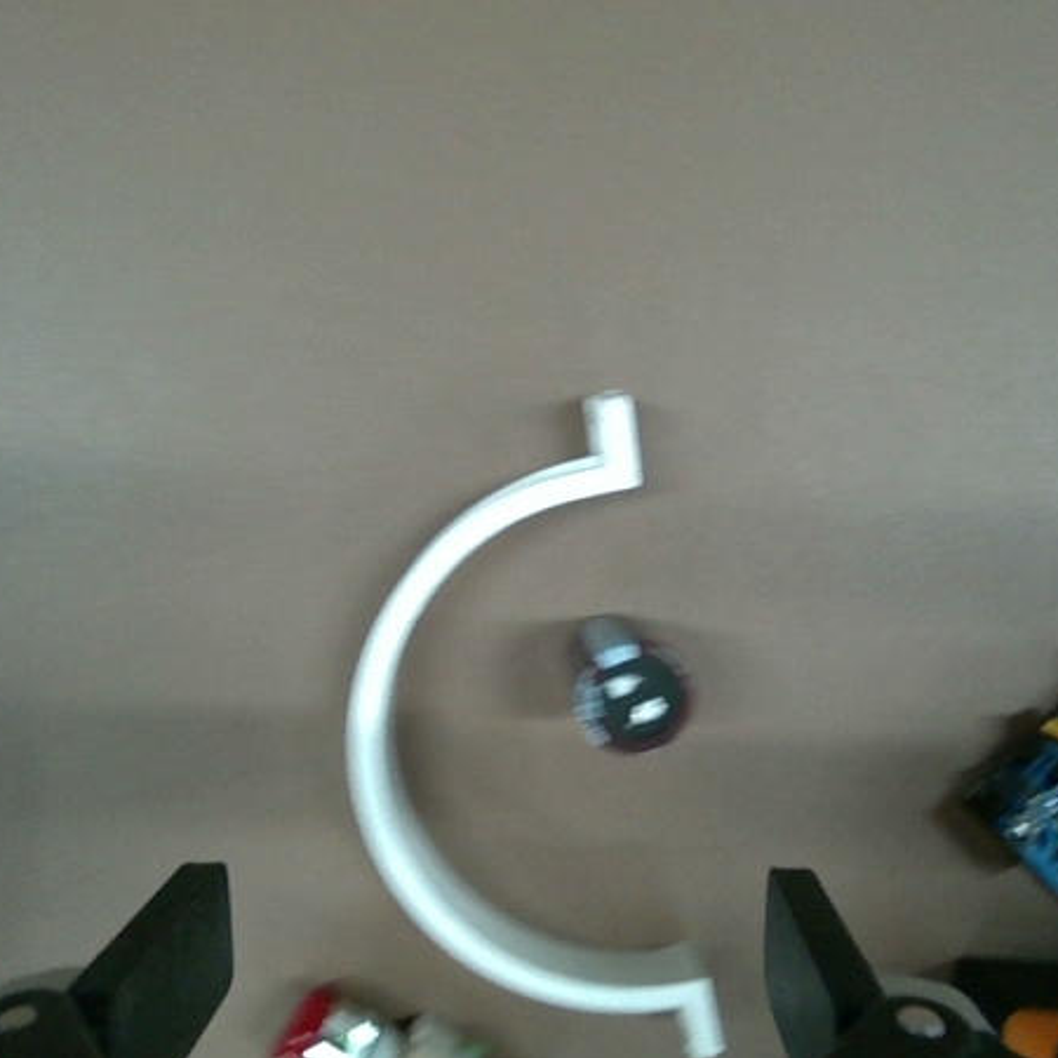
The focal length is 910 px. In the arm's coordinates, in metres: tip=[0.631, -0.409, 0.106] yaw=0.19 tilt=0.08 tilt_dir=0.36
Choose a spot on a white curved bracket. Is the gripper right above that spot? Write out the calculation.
White curved bracket: pixel (560, 974)
Where the gripper would land: (491, 751)
Offset right in the image ~ 0.018 m
Offset up in the image ~ -0.064 m
Image right, in the arm's axes = (cos(yaw), sin(yaw)) = (cos(0.19), sin(0.19)) = (0.982, 0.189)
Image up, in the arm's axes = (-sin(yaw), cos(yaw)) = (-0.189, 0.982)
Move = offset right * image right + offset up * image up = 0.018 * (0.982, 0.189) + (-0.064) * (-0.189, 0.982) = (0.030, -0.059) m
Target = tip + move = (0.631, -0.409) + (0.030, -0.059) = (0.661, -0.468) m
Length of the move = sqrt(0.030**2 + (-0.059)**2) = 0.066 m
Lined up (within 0.02 m)? 0.066 >= 0.02, so no
